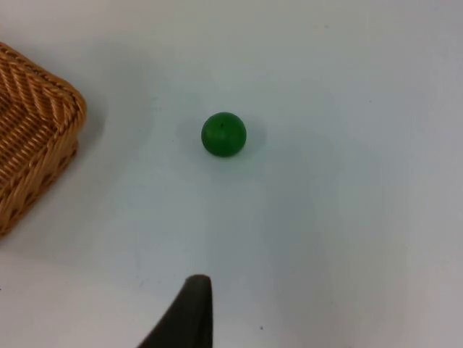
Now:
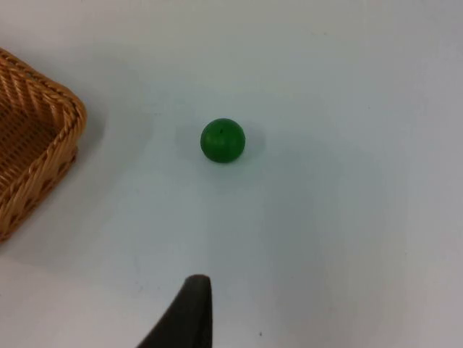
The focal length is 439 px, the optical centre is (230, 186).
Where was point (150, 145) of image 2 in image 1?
[151, 139]
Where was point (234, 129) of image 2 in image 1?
[235, 123]
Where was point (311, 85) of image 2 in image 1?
[313, 78]
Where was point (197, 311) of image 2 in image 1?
on the gripper
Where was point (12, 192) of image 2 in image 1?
[12, 186]
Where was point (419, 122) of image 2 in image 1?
[422, 116]
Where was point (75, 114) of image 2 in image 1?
[75, 108]
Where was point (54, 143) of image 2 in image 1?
[54, 137]
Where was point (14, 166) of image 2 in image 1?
[14, 160]
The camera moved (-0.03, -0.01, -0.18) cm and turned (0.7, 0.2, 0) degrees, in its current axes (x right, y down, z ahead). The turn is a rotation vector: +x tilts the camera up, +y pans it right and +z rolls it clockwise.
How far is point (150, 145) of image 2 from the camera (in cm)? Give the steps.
Match in image 1: (151, 139)
Lens distortion: small
Without the rotation = (151, 139) rotated by (-0.7, -0.2, 0) degrees = (150, 144)
Shift in y = 144 − 145 = -1 px, too small to triangulate
Depth by eye ≈ 46.3 cm
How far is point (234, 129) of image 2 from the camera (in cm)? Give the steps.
Match in image 1: (235, 123)
Lens distortion: small
Without the rotation = (235, 123) rotated by (-0.7, -0.2, 0) degrees = (233, 128)
Shift in x = 233 − 234 = -1 px, too small to triangulate
Depth by eye ≈ 42.6 cm
